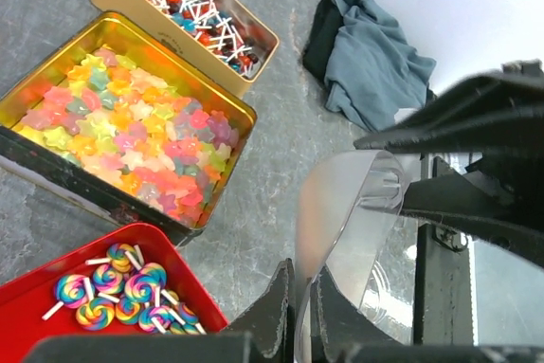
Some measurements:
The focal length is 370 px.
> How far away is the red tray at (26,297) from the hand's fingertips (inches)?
That's about 9.4 in.
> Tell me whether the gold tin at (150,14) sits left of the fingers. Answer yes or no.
yes
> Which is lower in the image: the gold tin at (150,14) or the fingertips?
The fingertips are lower in the image.
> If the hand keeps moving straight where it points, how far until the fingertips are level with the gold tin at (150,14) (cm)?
It's 33.6 cm.
